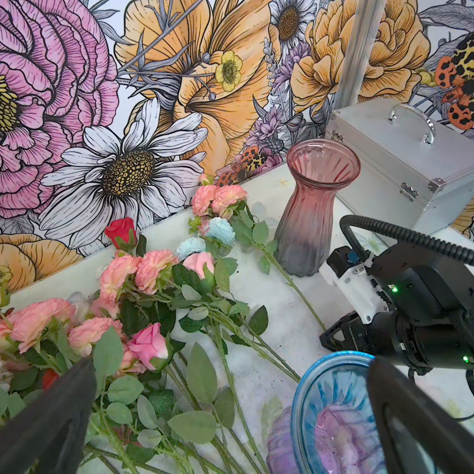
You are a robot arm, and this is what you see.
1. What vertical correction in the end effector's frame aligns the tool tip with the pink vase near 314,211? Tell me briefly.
Go 0.087 m down.
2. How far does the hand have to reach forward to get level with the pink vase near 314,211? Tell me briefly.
Around 0.308 m forward.
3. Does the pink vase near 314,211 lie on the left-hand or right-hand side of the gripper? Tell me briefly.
right
